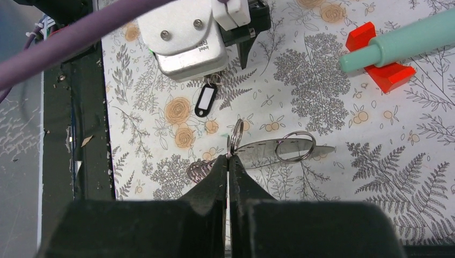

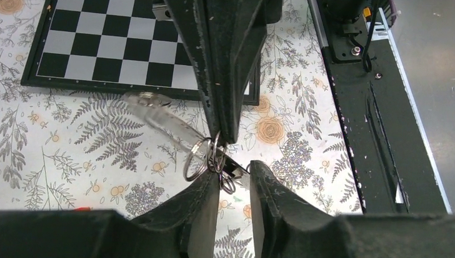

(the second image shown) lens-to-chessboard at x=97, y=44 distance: 38.5 cm
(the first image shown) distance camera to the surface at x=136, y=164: 31.6 cm
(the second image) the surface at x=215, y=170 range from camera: 13.9 cm
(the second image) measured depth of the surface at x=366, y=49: 39.2 cm
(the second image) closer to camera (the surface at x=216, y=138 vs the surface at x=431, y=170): the surface at x=216, y=138
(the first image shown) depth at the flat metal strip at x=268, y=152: 26.9 cm
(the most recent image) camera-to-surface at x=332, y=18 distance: 43.9 cm
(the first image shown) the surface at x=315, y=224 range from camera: 3.2 cm
